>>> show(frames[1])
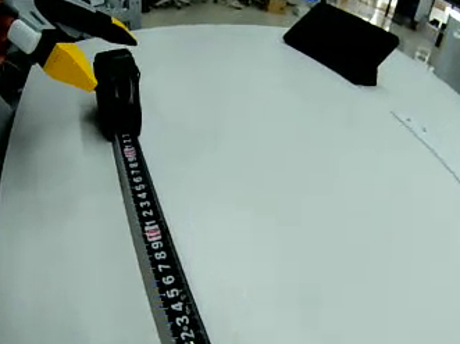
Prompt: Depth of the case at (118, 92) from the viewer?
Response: 28.3 centimetres

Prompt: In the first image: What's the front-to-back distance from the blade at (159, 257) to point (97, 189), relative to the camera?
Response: 4.9 centimetres

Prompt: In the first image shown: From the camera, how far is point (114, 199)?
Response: 24.1 centimetres

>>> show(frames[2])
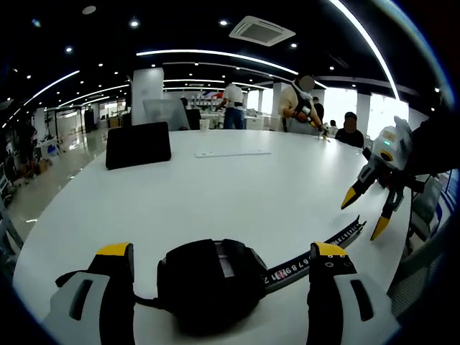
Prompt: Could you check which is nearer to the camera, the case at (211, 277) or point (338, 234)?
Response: The case at (211, 277)

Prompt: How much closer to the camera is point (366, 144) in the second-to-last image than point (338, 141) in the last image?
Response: 99.2 centimetres

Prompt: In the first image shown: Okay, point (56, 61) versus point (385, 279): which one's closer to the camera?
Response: Point (56, 61)

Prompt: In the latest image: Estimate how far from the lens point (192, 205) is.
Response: 27.4 centimetres

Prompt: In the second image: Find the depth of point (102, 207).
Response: 22.7 centimetres

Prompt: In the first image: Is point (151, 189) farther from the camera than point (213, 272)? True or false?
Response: True

